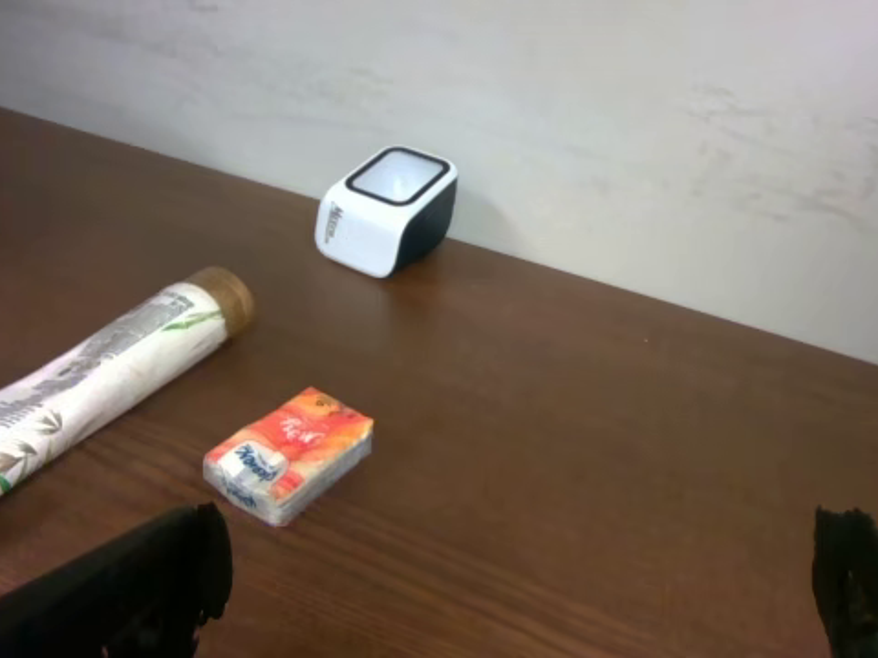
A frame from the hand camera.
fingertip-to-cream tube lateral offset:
left: 23.2cm
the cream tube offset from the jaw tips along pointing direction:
15.4cm
